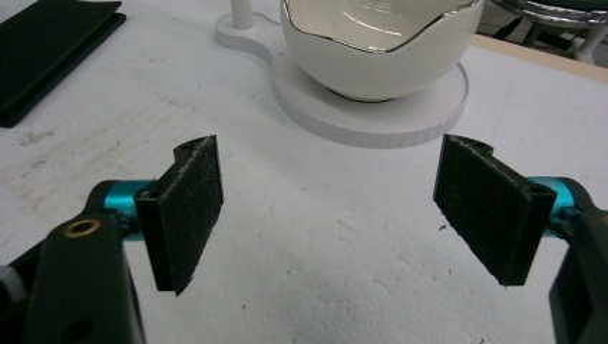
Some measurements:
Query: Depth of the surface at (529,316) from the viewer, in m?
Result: Roughly 0.153m from the viewpoint.
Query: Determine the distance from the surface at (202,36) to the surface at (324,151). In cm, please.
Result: 20.7cm or so.
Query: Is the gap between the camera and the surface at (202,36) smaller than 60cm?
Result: Yes.
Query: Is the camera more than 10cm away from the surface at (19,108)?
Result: Yes.
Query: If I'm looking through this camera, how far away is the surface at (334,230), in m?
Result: Approximately 0.183m.
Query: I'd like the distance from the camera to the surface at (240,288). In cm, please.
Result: Maybe 16.0cm.
